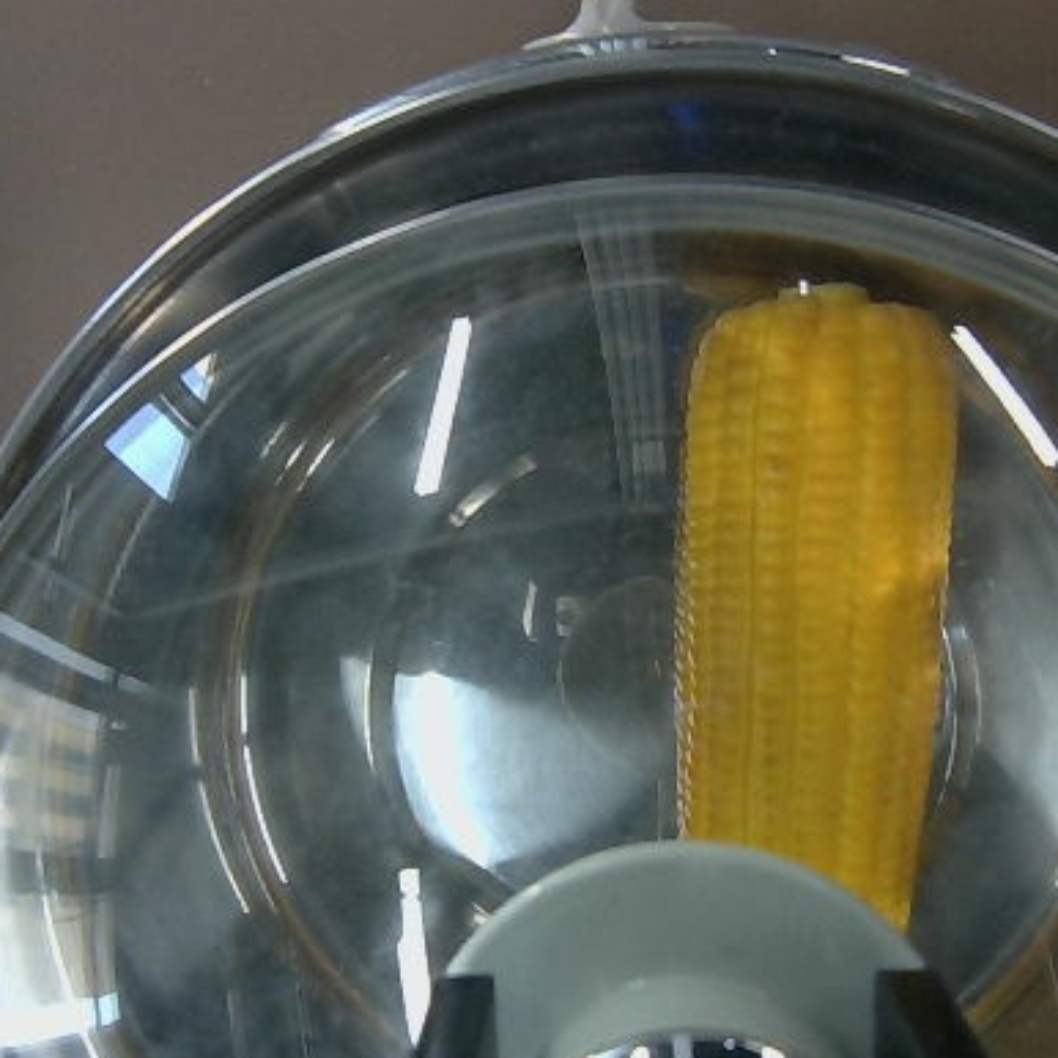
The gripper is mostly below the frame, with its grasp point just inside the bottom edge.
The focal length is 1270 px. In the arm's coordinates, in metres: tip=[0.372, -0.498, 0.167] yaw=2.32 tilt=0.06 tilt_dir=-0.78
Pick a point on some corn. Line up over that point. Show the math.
Corn: pixel (820, 420)
Where the gripper would land: (683, 1040)
Error right in the picture ≈ 0.025 m
Error up in the picture ≈ 0.079 m
Picture right, in the arm's axes = (cos(yaw), sin(yaw)) = (cos(2.32), sin(2.32)) = (-0.681, 0.732)
Picture up, in the arm's axes = (-sin(yaw), cos(yaw)) = (-0.732, -0.681)
Move = error right · picture right + error up · picture up = 0.025 · (-0.681, 0.732) + 0.079 · (-0.732, -0.681) = (-0.075, -0.035) m
Target = tip + move = (0.372, -0.498) + (-0.075, -0.035) = (0.297, -0.533) m
Distance to move = √((-0.075)² + (-0.035)²) = 0.083 m
Lined up before the move (within 0.02 m)? 0.083 ≥ 0.02, so no
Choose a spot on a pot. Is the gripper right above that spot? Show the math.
Pot: pixel (297, 667)
Where the gripper would land: (683, 1040)
Error right in the picture ≈ -0.080 m
Error up in the picture ≈ 0.030 m
Picture right, in the arm's axes = (cos(yaw), sin(yaw)) = (cos(2.32), sin(2.32)) = (-0.681, 0.732)
Picture up, in the arm's axes = (-sin(yaw), cos(yaw)) = (-0.732, -0.681)
Move = error right · picture right + error up · picture up = -0.080 · (-0.681, 0.732) + 0.030 · (-0.732, -0.681) = (0.033, -0.079) m
Target = tip + move = (0.372, -0.498) + (0.033, -0.079) = (0.405, -0.577) m
Distance to move = √(0.033² + (-0.079)²) = 0.086 m
Lined up (within 0.02 m)? 0.086 ≥ 0.02, so no
